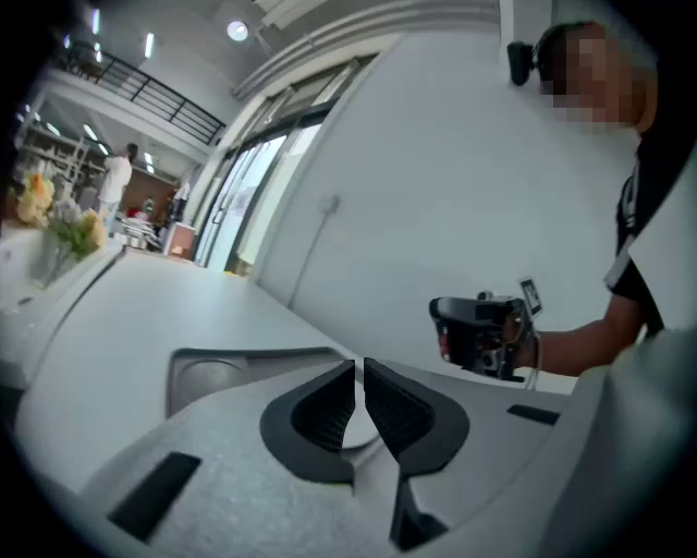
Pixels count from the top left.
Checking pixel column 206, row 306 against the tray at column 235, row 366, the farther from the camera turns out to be pixel column 206, row 306.
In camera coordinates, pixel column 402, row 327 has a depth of 52.0cm.
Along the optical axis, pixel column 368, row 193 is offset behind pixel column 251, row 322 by 29.3cm.
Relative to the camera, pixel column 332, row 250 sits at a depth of 69.9cm.
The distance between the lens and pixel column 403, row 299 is 54.0cm.
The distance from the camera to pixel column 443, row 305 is 18.4cm.
